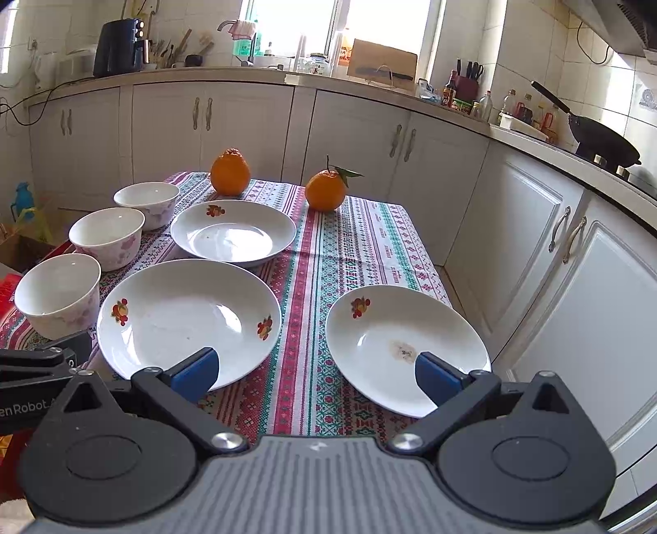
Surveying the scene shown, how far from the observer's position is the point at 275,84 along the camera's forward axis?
101.3cm

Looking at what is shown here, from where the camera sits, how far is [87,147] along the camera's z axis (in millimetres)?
1128

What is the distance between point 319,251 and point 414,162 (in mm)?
926

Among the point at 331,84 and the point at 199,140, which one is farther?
the point at 199,140

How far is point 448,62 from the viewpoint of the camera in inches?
49.57

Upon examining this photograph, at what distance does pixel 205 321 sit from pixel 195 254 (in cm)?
9.5

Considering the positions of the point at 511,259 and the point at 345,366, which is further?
the point at 511,259

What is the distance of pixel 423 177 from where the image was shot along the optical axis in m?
1.204

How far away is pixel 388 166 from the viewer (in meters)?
1.194

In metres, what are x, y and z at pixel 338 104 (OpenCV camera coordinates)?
(0.079, -0.695, 1.053)

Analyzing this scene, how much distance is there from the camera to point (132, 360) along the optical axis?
0.766 ft

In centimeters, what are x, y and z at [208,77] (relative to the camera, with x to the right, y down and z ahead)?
(-43.5, -81.4, 96.4)

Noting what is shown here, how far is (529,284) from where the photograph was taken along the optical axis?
2.551ft

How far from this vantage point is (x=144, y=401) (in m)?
0.074

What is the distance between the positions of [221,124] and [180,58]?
737 millimetres

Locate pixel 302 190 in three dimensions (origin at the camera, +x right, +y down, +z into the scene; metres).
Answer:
(-0.036, -0.209, 0.677)

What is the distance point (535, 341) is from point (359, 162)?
94.1 cm

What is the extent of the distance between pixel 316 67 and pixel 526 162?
1.083m

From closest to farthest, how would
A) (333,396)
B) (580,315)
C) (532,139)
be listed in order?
(333,396), (580,315), (532,139)

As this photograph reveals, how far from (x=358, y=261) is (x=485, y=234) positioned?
895 millimetres

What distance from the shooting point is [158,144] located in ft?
3.780

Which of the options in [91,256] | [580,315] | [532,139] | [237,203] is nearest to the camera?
[91,256]
